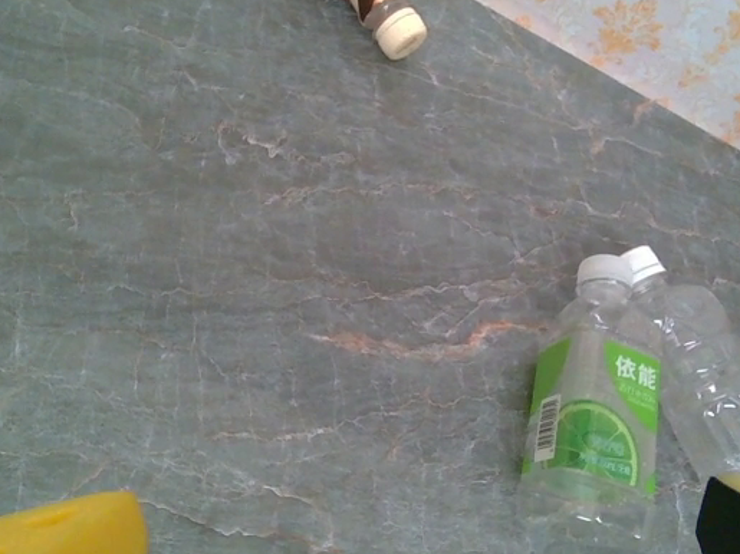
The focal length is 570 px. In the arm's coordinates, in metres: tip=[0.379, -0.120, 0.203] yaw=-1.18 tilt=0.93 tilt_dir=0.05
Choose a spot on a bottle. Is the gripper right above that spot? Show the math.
Bottle: pixel (586, 484)
Where the gripper would land: (256, 530)
Gap right in the image ≈ 0.142 m
Gap up in the image ≈ 0.018 m
Image right, in the arm's axes = (cos(yaw), sin(yaw)) = (cos(-1.18), sin(-1.18)) = (0.381, -0.925)
Image up, in the arm's axes = (-sin(yaw), cos(yaw)) = (0.925, 0.381)
Move = gap right × image right + gap up × image up = 0.142 × (0.381, -0.925) + 0.018 × (0.925, 0.381) = (0.071, -0.124) m
Goal = tip + move = (0.379, -0.120) + (0.071, -0.124) = (0.450, -0.244) m
Distance to move = √(0.071² + (-0.124)²) = 0.143 m
Lined up (within 0.02 m)? 0.143 ≥ 0.02, so no
